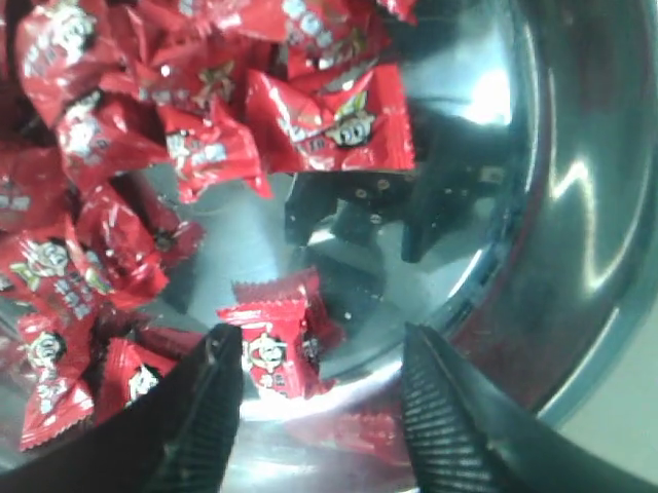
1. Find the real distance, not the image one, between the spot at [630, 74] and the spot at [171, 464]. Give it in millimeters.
105mm
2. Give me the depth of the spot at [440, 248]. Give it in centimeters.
Close to 14.9cm.
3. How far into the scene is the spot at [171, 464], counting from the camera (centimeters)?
It's about 6.7cm away.
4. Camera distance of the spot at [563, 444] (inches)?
2.8in from the camera.
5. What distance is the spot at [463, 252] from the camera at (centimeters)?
14.8cm, roughly.
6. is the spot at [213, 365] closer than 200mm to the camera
Yes.
